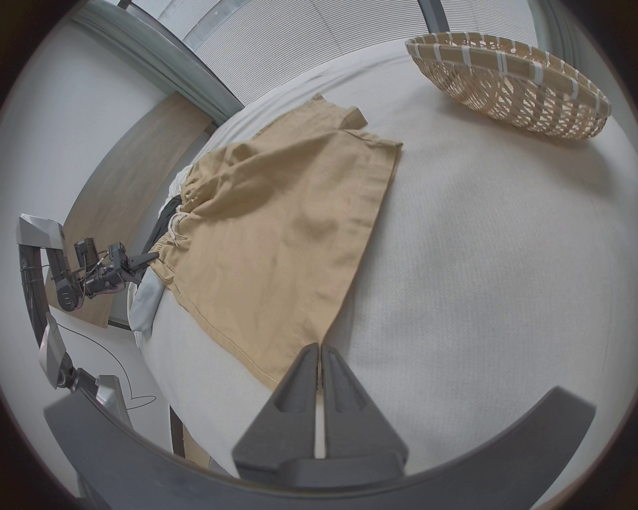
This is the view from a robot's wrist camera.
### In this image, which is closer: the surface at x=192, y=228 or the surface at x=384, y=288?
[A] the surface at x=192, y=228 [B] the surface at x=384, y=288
B

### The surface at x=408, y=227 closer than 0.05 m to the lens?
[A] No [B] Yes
A

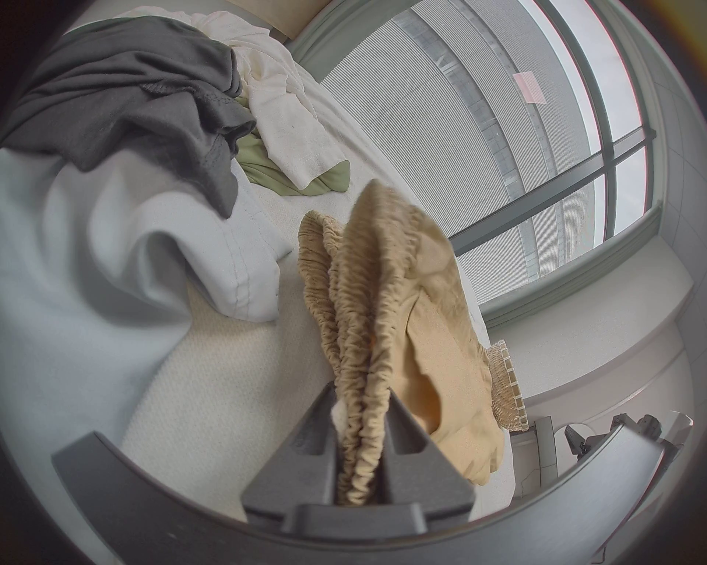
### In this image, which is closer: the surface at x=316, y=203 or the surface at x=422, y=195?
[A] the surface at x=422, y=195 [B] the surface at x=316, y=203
B

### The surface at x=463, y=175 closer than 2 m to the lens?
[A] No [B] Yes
B

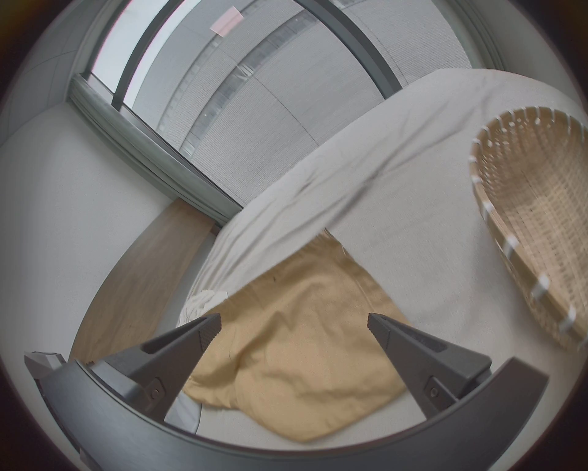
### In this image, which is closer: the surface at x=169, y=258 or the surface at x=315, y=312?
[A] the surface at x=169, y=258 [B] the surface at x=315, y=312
B

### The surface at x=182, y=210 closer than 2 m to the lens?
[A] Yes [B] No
A

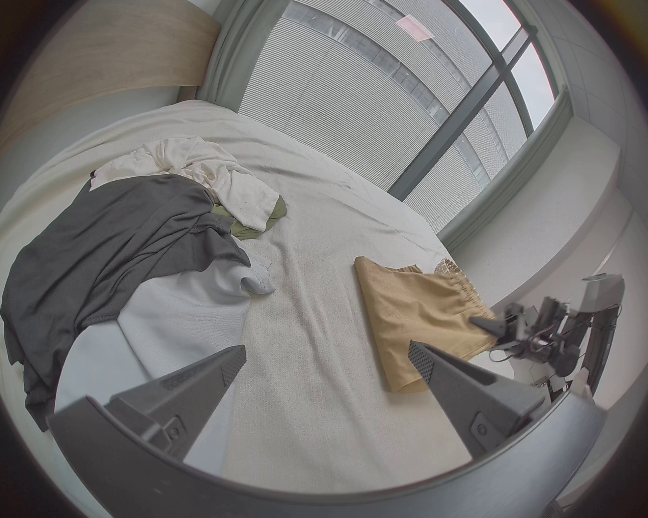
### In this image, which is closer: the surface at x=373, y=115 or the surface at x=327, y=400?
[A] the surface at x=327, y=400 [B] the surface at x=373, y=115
A

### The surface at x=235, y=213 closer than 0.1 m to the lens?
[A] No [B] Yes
A

